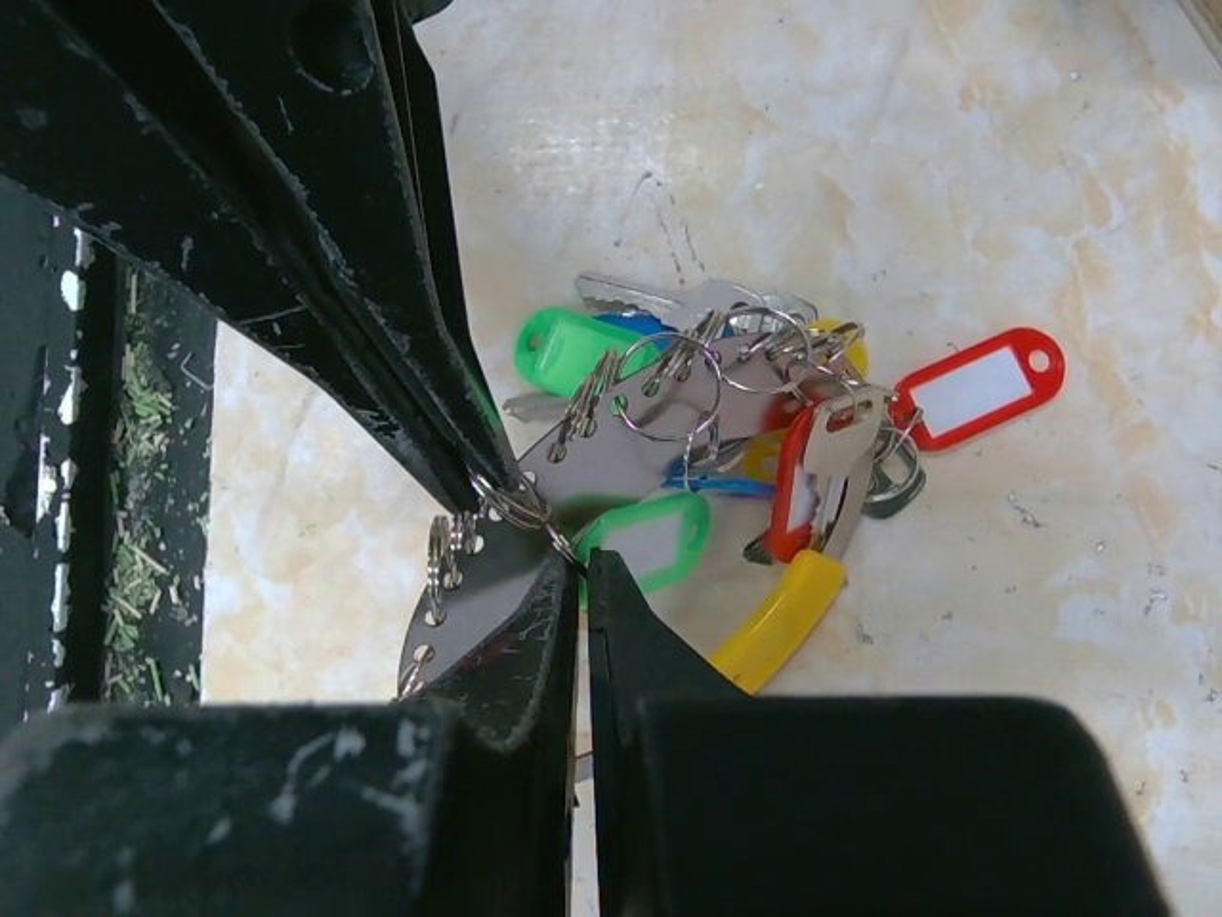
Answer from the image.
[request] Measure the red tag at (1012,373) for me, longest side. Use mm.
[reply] It's 48 mm long.
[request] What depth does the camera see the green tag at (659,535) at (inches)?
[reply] That's 6.8 in.
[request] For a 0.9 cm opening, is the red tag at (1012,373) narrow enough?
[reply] nope
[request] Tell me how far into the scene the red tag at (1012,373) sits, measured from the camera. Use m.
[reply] Maybe 0.200 m.
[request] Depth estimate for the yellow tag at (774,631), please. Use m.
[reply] That's 0.192 m.
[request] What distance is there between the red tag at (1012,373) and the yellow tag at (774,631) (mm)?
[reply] About 95 mm, straight-line.
